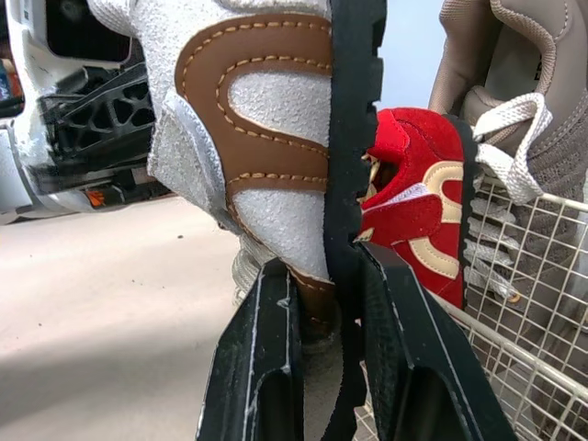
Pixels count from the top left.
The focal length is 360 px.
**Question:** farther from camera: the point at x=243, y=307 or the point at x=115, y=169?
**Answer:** The point at x=115, y=169

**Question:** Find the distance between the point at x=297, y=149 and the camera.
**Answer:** 7.1 centimetres

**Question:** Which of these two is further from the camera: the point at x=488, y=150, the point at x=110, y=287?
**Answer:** The point at x=110, y=287

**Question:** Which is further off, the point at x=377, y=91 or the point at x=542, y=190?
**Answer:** The point at x=542, y=190

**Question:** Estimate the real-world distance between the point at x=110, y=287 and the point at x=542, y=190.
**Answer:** 39.0 centimetres

